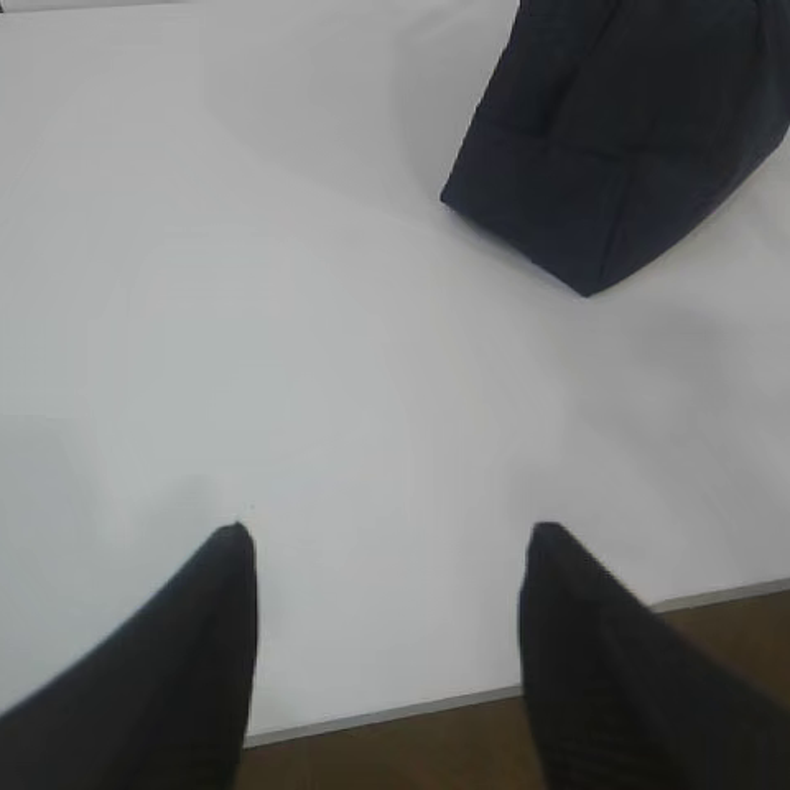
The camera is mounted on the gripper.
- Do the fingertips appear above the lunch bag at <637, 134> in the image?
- No.
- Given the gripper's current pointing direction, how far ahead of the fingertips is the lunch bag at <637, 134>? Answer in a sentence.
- Moving straight along its axis, the tool tip reaches the level of the lunch bag at <637, 134> after 14.1 in.
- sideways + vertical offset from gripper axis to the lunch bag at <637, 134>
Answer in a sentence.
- The gripper is lined up with the lunch bag at <637, 134> once it moves 5.5 in right and 1.3 in up.
